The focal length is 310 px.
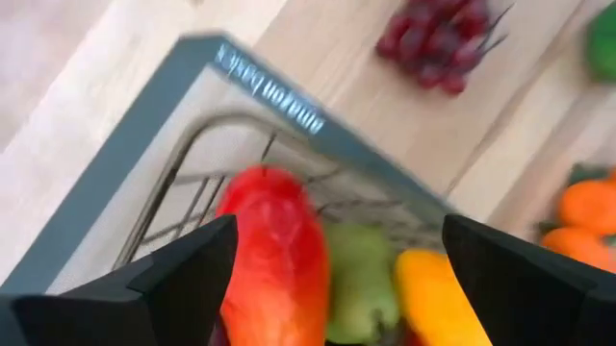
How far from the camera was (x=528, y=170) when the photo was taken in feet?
0.85

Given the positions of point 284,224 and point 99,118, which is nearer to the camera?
point 284,224

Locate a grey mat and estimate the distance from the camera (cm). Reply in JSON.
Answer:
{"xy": [126, 164], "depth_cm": 22.0}

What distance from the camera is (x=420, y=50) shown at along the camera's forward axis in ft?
0.69

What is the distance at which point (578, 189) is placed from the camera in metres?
0.25

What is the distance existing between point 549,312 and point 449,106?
210mm

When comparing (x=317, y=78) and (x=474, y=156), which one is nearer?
(x=317, y=78)

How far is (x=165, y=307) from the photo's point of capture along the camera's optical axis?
0.211 ft

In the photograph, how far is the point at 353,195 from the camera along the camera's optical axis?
24.3 cm

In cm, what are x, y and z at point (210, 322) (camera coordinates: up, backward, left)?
(-4.1, -8.6, 2.8)

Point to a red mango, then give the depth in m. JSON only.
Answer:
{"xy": [279, 255], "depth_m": 0.144}

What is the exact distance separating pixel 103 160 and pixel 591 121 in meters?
0.39

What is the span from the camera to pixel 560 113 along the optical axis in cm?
25.9

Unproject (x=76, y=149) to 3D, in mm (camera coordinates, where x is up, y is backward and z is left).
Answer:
(19, -215, 163)

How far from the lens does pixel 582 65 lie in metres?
0.26

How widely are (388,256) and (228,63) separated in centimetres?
17.0

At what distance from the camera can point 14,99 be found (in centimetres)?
20.8

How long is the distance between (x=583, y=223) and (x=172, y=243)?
0.962ft

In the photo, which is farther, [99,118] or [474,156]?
[474,156]
